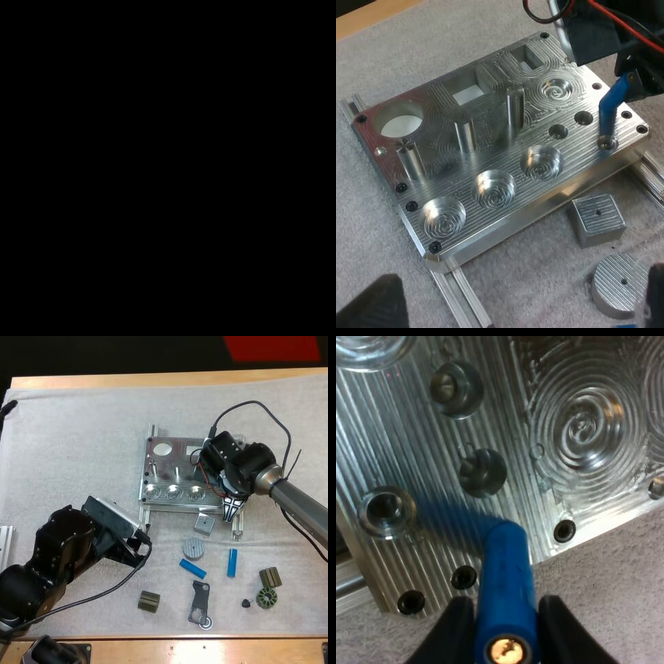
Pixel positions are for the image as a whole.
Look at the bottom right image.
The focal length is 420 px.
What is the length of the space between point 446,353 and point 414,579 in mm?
80

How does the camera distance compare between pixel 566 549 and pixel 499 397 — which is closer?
pixel 499 397

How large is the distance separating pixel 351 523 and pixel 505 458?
0.194ft

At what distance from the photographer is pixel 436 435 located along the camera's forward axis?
0.463ft

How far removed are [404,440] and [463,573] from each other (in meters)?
0.057

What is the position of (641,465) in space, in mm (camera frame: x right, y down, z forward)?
(59, -15, 178)

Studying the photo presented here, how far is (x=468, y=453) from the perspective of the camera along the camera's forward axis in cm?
14.7

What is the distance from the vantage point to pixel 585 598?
0.877ft

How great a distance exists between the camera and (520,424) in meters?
0.152

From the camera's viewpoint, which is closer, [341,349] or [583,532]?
[341,349]

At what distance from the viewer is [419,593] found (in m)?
0.156

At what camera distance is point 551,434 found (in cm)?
15.8

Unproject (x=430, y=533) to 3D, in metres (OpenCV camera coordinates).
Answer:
(-0.025, 0.012, 0.150)

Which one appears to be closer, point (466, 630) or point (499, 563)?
point (466, 630)

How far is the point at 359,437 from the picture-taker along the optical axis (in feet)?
0.434

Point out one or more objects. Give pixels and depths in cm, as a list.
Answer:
- blue cylinder [505, 590]: 10.6 cm

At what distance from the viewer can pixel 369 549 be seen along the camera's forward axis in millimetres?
144

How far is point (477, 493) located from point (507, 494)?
0.012 meters
